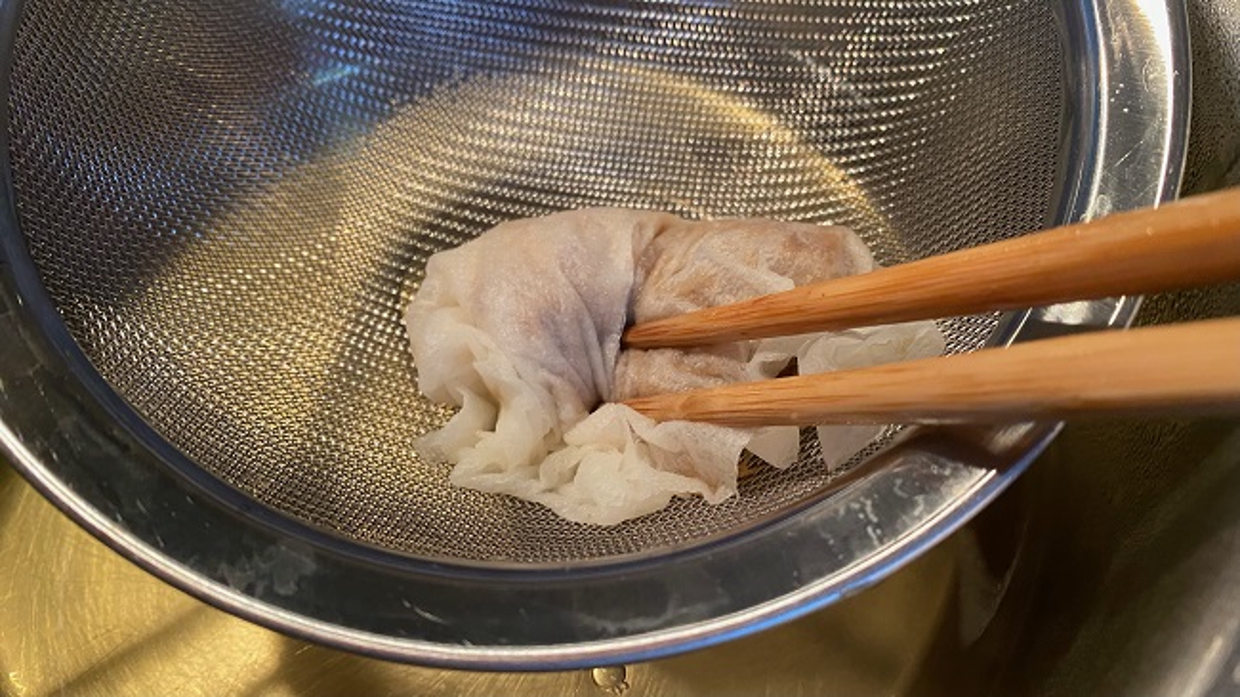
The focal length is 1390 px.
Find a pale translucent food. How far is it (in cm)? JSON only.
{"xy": [571, 358], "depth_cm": 24.8}
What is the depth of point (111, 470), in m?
0.200
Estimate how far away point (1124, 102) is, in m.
0.218
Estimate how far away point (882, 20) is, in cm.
26.9
